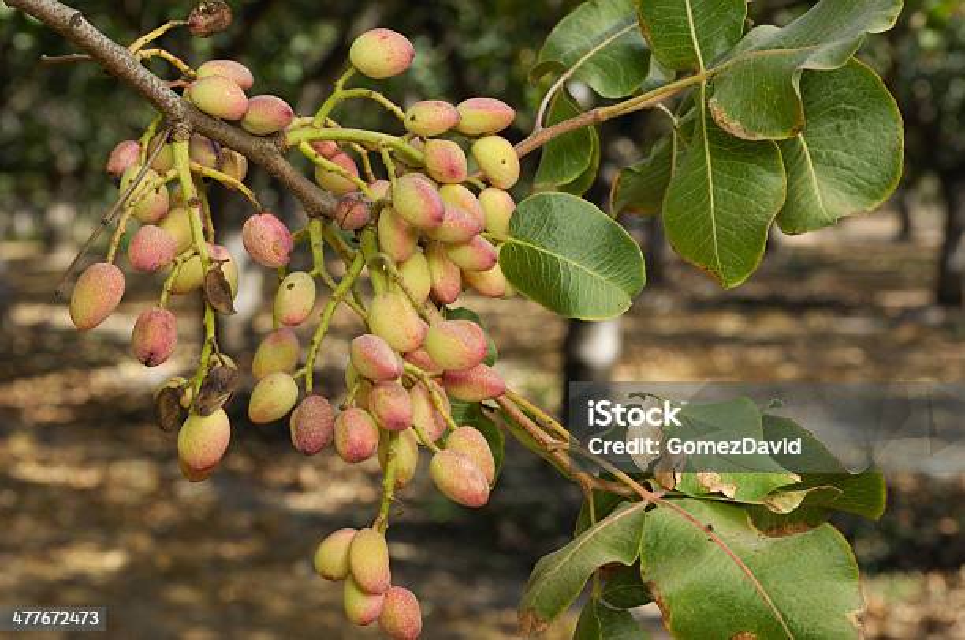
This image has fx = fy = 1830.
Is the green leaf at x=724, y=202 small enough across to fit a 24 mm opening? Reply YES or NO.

NO

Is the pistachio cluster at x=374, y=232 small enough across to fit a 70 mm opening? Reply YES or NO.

NO

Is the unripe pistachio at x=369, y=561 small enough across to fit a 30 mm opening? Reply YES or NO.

YES

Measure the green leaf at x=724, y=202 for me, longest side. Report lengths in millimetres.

69 mm.

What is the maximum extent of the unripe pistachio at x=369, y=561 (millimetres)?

21 mm or so.

